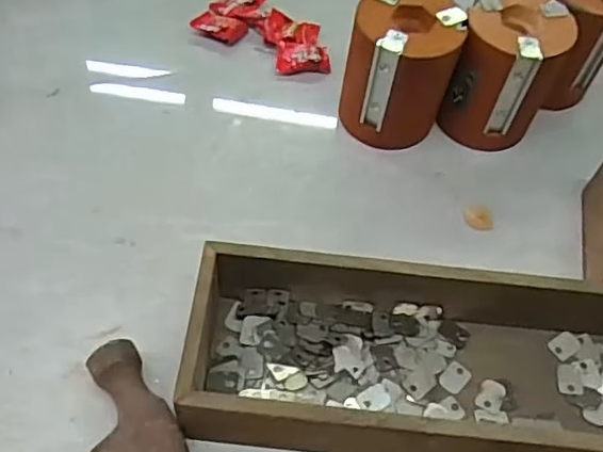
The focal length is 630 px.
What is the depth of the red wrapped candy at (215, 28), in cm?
55.7
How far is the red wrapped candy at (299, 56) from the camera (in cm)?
54.2
